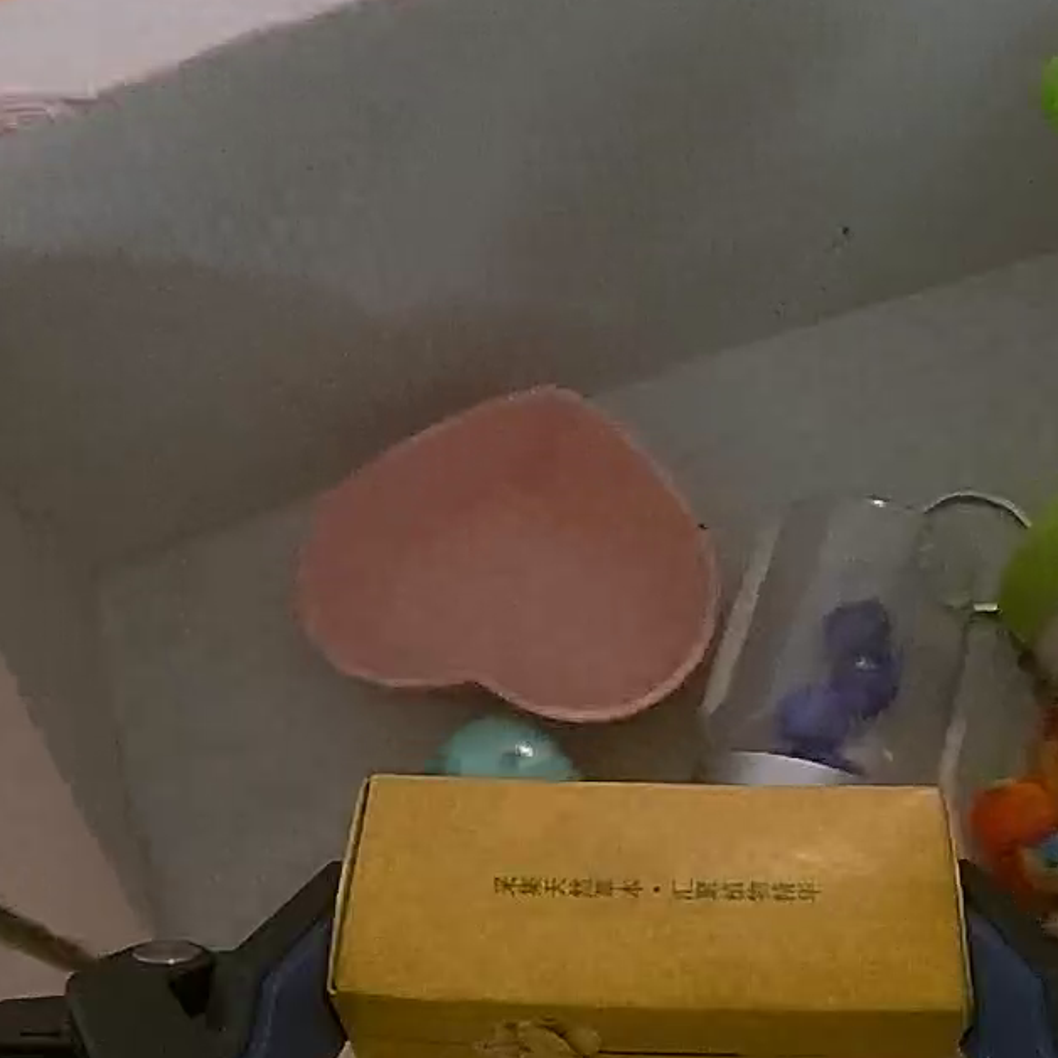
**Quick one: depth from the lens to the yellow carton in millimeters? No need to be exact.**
Approx. 124 millimeters

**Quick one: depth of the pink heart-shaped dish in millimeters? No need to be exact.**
Approx. 227 millimeters

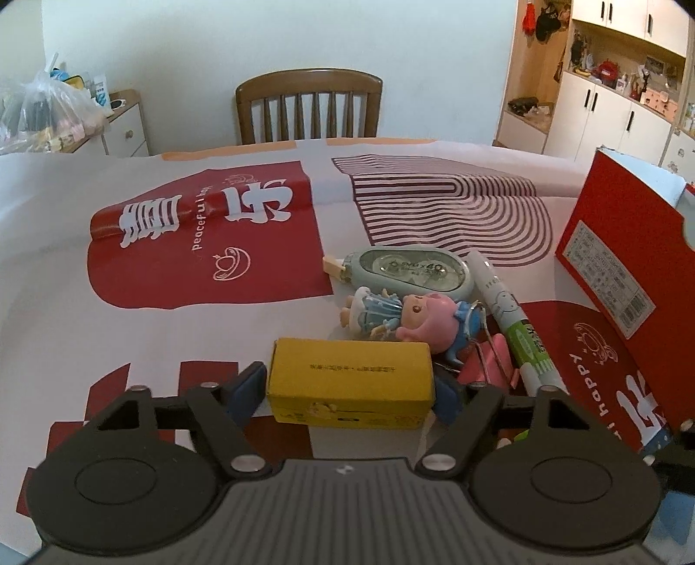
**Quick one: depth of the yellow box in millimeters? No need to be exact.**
Approx. 127 millimeters

